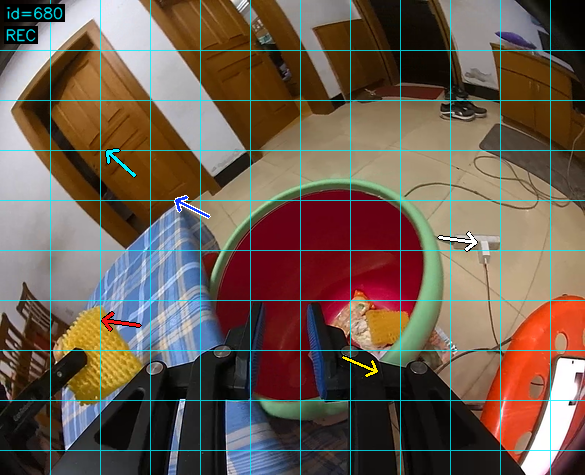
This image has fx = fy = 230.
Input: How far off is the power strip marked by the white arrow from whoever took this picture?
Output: Approx. 22.1 inches
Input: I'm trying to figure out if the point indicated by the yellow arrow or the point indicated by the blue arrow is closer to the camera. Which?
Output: The point indicated by the yellow arrow
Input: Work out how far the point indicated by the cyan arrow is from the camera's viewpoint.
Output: Approx. 54.8 inches
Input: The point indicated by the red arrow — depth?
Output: Approx. 5.8 inches
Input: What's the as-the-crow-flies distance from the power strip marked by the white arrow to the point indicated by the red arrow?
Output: Approx. 35.3 inches
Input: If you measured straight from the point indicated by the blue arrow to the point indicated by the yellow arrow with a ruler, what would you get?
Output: Approx. 87.0 inches
